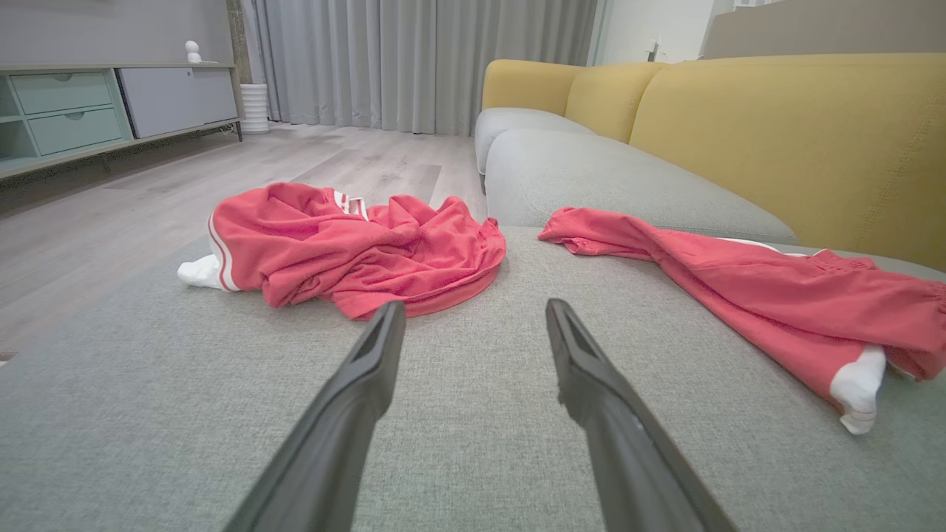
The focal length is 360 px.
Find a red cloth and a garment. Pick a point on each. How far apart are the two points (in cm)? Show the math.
Red cloth: pixel (300, 246), depth ≈ 25.0 cm
Garment: pixel (819, 307), depth ≈ 25.0 cm
Offset across the image ≈ 37.0 cm
Depth offset = 25.0 − 25.0 = 0.0 cm
Straight-line distance = √(offset across the image² + depth offset²) = √(37.0² + 0.0²) = 37.0 cm
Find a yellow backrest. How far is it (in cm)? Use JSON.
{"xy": [809, 130], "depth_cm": 73.1}
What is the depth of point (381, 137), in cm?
319.4
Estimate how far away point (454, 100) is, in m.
3.475
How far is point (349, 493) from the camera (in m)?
0.066
